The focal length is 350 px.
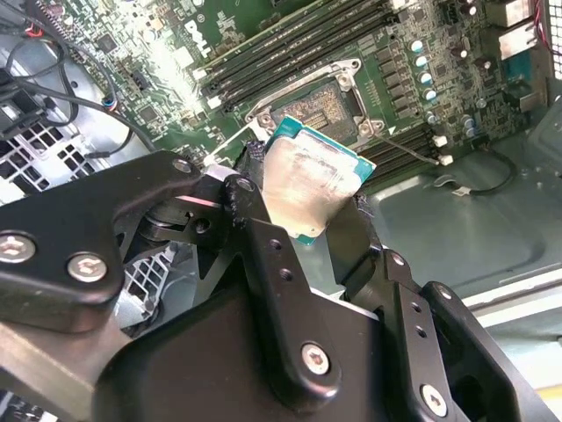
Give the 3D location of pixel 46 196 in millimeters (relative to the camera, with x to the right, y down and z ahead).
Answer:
(-47, -3, 69)

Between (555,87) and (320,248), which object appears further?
(320,248)

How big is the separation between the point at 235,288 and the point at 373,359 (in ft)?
0.11

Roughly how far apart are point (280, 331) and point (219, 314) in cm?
1.3

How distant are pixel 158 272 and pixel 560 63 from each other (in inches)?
14.64

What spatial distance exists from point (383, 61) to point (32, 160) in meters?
0.28

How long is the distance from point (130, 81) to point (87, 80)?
0.138 feet

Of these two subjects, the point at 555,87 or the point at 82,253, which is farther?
the point at 555,87

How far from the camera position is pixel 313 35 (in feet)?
0.84

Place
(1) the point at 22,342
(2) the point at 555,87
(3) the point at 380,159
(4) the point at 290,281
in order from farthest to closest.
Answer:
1. (3) the point at 380,159
2. (2) the point at 555,87
3. (4) the point at 290,281
4. (1) the point at 22,342

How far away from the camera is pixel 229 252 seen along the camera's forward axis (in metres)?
0.09

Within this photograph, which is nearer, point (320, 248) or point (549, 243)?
point (549, 243)

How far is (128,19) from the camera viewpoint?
0.25 meters

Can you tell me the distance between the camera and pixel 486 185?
0.28 m

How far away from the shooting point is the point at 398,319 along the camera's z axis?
86 mm

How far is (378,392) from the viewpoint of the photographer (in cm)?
7.1

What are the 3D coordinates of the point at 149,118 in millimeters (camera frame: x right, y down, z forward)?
(-110, -78, 296)

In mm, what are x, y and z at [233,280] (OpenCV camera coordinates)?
(-12, 19, 92)

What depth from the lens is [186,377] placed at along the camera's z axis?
0.181ft

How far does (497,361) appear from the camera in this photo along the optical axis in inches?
3.49

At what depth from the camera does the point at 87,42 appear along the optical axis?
262mm

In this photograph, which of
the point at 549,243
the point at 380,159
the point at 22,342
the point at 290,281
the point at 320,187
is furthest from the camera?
the point at 380,159

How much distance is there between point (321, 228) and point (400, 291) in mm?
66
